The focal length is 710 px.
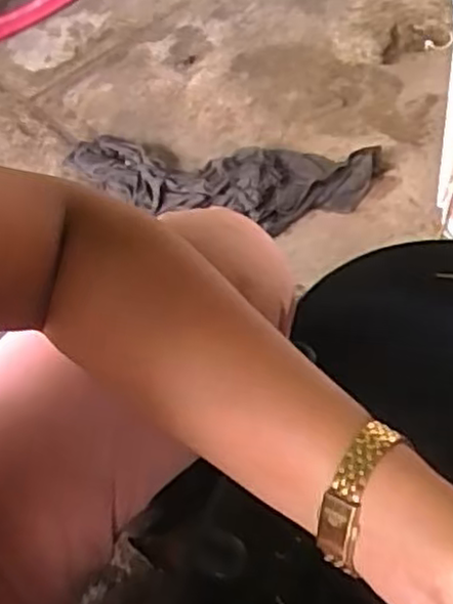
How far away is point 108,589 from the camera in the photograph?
78.2 cm

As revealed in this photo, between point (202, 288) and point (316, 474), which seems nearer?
point (316, 474)

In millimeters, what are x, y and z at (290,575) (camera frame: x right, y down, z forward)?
(61, 264, 721)

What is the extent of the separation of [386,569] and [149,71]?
41.97 inches

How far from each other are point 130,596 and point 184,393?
20.77 inches

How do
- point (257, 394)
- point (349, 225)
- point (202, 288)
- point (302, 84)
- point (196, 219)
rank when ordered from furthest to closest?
1. point (302, 84)
2. point (349, 225)
3. point (196, 219)
4. point (202, 288)
5. point (257, 394)

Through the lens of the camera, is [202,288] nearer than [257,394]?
No

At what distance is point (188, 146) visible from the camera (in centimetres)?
108.9

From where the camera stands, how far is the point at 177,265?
0.338 m

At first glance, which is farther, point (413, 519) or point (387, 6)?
point (387, 6)

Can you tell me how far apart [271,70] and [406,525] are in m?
1.040

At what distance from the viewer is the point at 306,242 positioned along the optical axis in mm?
1029

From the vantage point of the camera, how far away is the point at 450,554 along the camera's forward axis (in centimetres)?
25.9

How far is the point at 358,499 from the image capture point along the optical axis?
0.276 m

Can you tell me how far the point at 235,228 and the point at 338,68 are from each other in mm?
877

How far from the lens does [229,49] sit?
1.217m

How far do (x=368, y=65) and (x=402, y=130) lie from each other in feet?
0.481

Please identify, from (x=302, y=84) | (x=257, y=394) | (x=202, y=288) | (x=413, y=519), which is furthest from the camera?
(x=302, y=84)

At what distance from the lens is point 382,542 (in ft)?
0.893

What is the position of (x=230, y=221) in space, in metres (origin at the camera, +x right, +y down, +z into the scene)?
(0.002, -0.048, 0.418)

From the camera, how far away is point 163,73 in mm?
1181

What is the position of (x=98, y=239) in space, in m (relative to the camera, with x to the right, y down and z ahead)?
(-0.065, -0.032, 0.352)

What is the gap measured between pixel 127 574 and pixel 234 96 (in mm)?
744
